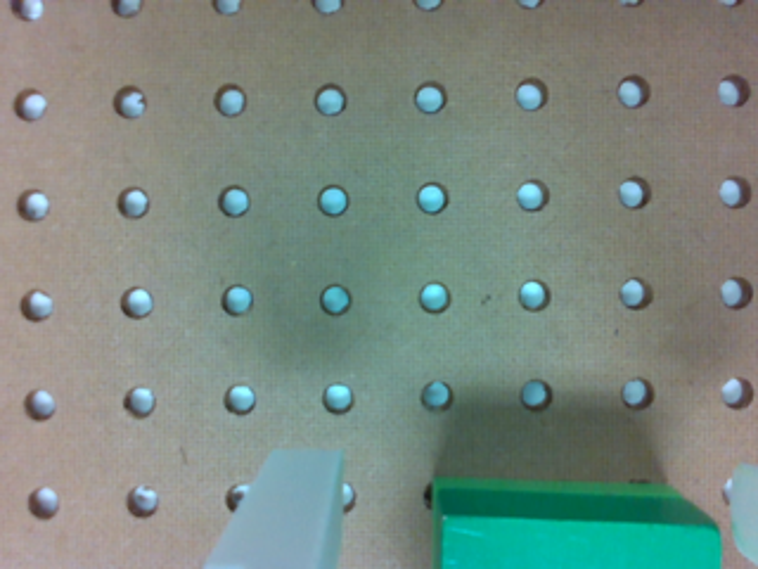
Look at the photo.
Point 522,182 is 0.000 metres above the work surface.
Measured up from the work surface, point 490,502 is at 0.018 metres.
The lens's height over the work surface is 0.184 metres.
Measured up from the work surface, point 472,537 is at 0.030 metres.
